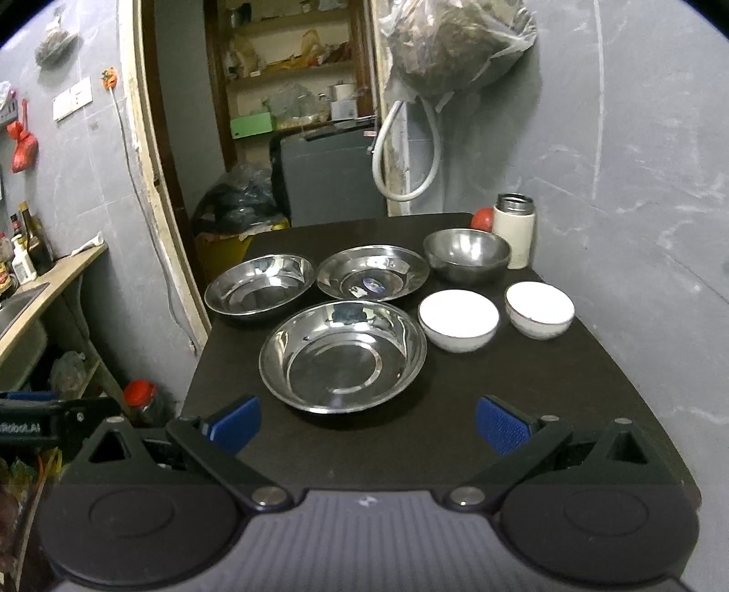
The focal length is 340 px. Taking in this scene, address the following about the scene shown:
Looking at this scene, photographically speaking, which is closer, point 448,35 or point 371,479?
point 371,479

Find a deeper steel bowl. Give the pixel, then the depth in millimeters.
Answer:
[467, 254], 477 millimeters

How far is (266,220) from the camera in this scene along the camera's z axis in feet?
5.73

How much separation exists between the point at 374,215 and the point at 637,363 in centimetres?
118.9

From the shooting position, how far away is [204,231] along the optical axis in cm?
173.7

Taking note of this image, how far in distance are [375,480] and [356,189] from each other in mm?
1194

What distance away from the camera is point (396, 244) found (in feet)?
1.93

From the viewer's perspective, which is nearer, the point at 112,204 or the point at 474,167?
the point at 474,167

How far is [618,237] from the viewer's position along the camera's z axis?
0.944 ft

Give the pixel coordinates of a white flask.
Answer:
(515, 229)

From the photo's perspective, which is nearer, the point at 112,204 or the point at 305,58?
the point at 112,204

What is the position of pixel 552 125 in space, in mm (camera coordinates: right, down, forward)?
(249, -257, 353)

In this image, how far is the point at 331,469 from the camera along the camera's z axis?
251mm

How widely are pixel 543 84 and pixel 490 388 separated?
1.344 ft

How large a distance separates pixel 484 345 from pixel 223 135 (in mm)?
2064

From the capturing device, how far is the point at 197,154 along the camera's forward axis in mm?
1745

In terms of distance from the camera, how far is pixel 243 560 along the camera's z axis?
3.7 cm

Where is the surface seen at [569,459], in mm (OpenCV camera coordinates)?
(53, 38, 72)

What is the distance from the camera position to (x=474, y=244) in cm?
47.8
